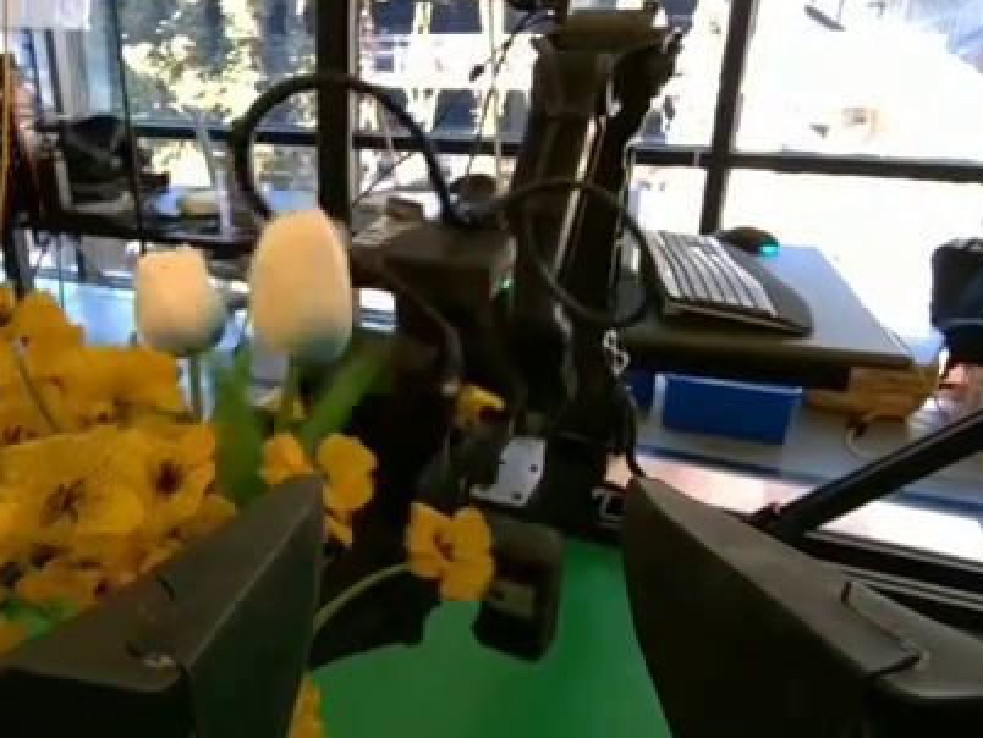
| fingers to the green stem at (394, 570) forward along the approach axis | 15.5 centimeters |
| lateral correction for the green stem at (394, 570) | left |
